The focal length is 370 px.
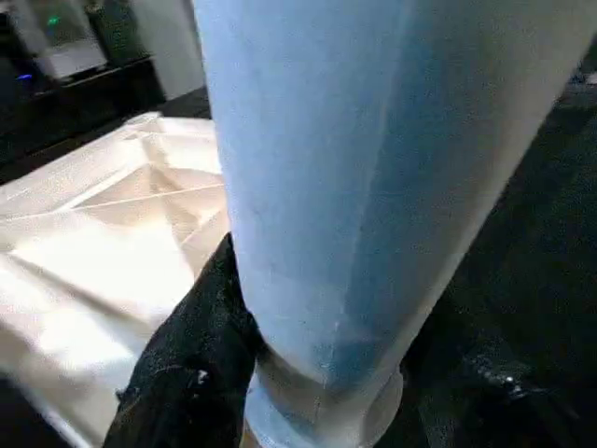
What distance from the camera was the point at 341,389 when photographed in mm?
81

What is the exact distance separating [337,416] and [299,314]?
38mm

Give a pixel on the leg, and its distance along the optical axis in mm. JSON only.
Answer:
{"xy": [373, 187], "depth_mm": 48}

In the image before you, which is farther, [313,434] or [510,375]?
[313,434]

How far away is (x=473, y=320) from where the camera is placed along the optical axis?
0.072m

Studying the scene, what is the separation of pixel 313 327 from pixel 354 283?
14 millimetres

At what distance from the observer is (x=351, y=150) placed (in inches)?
1.81

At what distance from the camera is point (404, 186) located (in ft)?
0.158

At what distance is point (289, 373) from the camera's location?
0.082 m

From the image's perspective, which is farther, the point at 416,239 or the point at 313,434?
the point at 313,434

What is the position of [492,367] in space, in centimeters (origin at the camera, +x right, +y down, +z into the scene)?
(3.3, 2.4, 6.2)

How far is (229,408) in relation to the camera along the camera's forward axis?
0.211 ft

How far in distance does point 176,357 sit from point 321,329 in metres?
0.026

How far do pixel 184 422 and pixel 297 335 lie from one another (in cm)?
2.5

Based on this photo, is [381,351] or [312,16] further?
[381,351]

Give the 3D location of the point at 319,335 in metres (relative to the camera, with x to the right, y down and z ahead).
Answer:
(0.004, 0.020, 0.070)

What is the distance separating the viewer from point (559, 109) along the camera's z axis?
45.2 centimetres

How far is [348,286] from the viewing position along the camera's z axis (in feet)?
0.198
